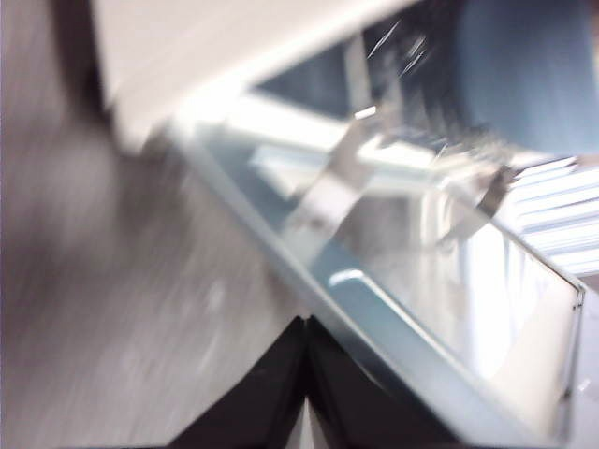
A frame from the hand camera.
Question: Find the distance between the spot at (353, 432) and the camera. (Unit: inches)
Answer: 2.7 in

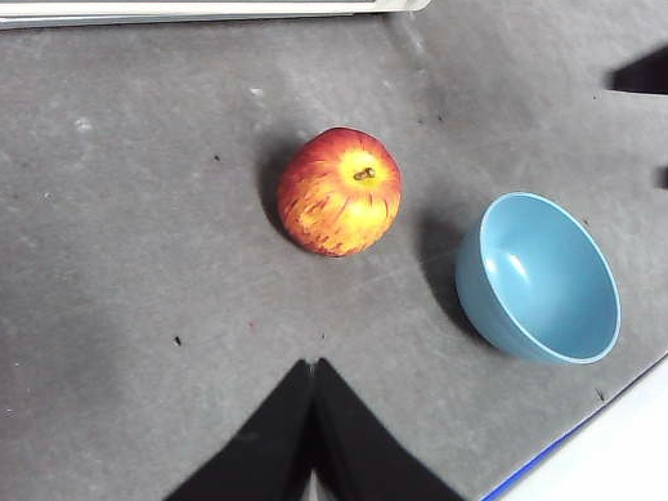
Question: Find the distance between the spot at (201, 7) and the camera. (Unit: inches)
Answer: 14.7 in

